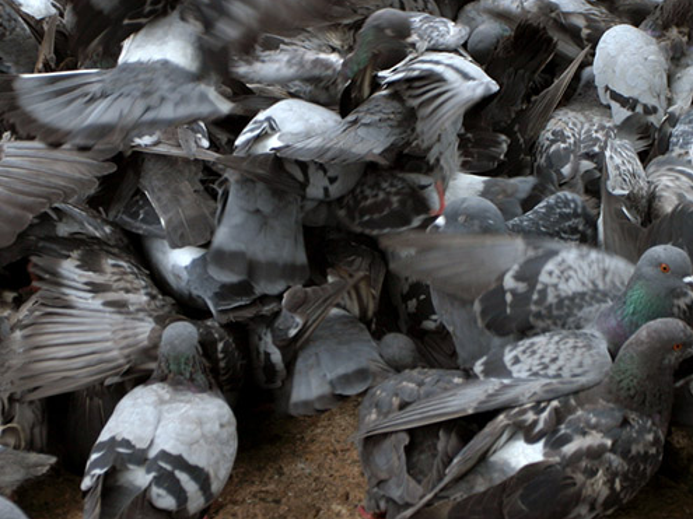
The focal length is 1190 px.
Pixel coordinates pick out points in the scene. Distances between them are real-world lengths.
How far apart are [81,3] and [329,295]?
117 centimetres

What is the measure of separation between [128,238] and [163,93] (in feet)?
2.22

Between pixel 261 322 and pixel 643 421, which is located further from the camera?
pixel 261 322

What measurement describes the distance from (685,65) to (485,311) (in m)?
1.69

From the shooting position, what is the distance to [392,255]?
3.81 metres

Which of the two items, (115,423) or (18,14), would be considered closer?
(115,423)

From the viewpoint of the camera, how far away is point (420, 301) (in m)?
3.81

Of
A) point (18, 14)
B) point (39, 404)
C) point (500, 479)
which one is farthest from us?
point (18, 14)

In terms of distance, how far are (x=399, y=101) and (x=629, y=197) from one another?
31.1 inches

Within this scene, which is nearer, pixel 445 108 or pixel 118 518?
pixel 118 518

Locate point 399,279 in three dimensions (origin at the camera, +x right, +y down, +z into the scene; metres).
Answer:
(0.17, 0.06, 3.87)

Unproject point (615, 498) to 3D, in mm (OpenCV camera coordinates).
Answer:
(655, 582, 2918)

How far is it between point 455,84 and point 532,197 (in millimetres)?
591

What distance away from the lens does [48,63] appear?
4.43 meters

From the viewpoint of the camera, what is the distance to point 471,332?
11.5 feet

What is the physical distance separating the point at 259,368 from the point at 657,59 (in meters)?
1.91

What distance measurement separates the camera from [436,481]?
2.94m

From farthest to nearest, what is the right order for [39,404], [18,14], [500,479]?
[18,14], [39,404], [500,479]

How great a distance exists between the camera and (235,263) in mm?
3624

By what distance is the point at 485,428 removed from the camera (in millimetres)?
3005

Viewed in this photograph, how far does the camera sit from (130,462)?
3.05m

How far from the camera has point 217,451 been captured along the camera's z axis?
3.14m

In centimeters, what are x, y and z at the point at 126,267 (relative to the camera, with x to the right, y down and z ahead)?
(-70, 3, 381)
